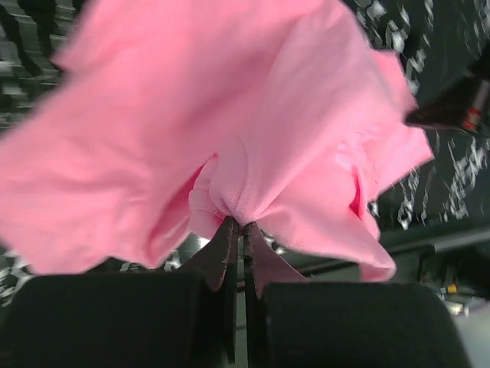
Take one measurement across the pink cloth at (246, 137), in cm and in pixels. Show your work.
Actual span ≈ 48.6 cm
Edge pixels: (10, 132), (426, 141)
Span in pixels = √((426 − 10)² + (141 − 132)²) = 416 px
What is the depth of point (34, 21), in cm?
24.2
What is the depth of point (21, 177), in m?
0.265
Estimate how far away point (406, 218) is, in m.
0.440
